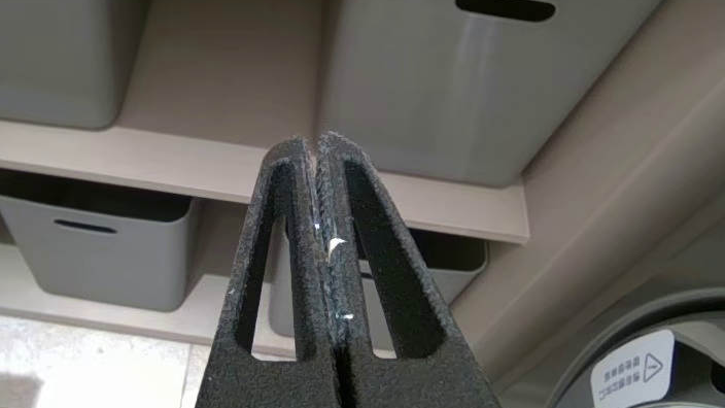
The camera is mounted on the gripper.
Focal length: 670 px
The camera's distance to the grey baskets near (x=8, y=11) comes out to 53.7 centimeters.
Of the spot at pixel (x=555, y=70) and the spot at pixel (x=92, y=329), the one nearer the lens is the spot at pixel (x=555, y=70).
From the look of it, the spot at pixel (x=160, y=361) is 103.0 centimeters from the camera.
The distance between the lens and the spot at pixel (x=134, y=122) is 72.1 centimeters.
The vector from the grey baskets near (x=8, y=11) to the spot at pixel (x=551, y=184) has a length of 54.8 centimeters.
